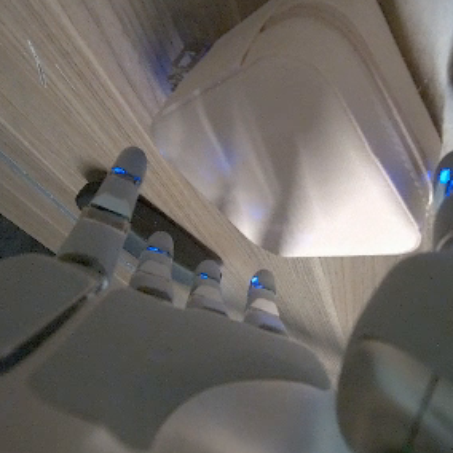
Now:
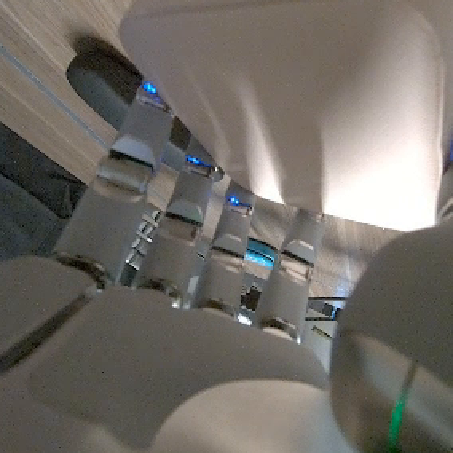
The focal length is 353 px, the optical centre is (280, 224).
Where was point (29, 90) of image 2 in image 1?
[48, 207]
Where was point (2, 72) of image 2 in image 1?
[26, 193]
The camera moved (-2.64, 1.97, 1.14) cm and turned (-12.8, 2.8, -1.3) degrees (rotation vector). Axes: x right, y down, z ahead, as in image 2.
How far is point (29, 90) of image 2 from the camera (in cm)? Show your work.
Same point in image 1: (48, 207)
Lens distortion: small, but non-square pixels can throw off triangulation
Estimated depth ≈ 43.4 cm
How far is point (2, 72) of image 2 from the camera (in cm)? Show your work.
Same point in image 1: (26, 193)
Lens distortion: small, but non-square pixels can throw off triangulation
Estimated depth ≈ 41.7 cm
